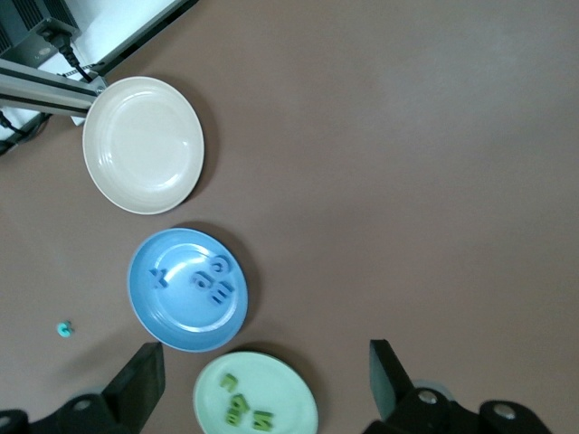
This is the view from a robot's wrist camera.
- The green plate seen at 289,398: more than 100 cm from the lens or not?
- no
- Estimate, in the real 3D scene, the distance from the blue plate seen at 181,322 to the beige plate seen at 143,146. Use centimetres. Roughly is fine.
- about 28 cm
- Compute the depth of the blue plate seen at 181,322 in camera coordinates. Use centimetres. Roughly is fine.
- about 56 cm
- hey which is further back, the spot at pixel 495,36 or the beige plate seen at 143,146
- the beige plate seen at 143,146
